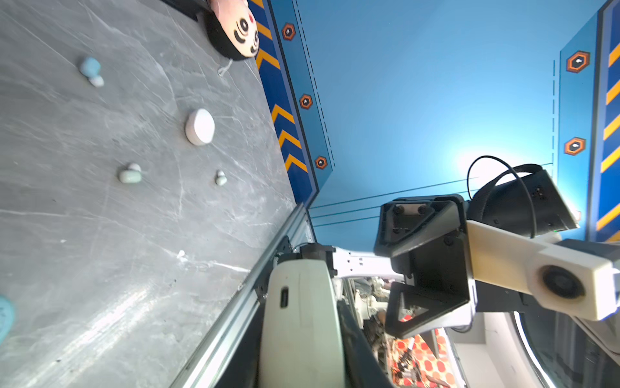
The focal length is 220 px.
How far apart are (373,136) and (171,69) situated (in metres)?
0.561

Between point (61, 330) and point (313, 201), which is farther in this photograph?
point (313, 201)

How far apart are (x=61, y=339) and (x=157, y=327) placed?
90 millimetres

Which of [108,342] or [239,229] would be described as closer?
[108,342]

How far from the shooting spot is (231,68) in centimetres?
52.0

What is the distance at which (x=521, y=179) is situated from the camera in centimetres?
23.1

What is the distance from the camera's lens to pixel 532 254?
0.155 m

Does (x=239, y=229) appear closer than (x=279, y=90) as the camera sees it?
Yes

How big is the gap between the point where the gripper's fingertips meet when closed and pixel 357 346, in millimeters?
32

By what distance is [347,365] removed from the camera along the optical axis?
0.064 m

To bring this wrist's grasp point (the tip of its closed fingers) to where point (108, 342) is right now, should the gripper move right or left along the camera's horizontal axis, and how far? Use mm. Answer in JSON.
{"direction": "left", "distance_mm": 195}

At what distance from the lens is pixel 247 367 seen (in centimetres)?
6.0

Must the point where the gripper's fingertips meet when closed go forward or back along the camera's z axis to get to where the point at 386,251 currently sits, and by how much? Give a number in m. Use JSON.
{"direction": "forward", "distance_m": 0.065}

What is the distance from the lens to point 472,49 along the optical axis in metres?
0.571

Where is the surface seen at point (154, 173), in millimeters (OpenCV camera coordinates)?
(-201, -20, 295)

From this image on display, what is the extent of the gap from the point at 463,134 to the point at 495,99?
0.105 meters

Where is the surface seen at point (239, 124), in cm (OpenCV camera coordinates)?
(-14.8, -14.2, 50.9)

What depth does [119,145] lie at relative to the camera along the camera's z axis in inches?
10.23

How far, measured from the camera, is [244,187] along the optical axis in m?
0.487

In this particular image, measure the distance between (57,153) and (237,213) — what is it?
272 mm

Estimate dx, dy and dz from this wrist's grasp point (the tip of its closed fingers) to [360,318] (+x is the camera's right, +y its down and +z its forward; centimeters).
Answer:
(35.7, 67.8, 122.5)

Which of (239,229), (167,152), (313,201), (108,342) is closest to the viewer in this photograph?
(108,342)

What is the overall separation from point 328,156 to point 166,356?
0.629 meters

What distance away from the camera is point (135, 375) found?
0.236 metres

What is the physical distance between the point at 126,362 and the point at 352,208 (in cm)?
67.8

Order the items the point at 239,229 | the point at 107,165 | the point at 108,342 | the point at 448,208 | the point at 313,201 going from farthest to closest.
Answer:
the point at 313,201, the point at 239,229, the point at 107,165, the point at 108,342, the point at 448,208

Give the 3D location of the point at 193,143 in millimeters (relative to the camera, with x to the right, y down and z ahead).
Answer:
(-182, -72, 364)
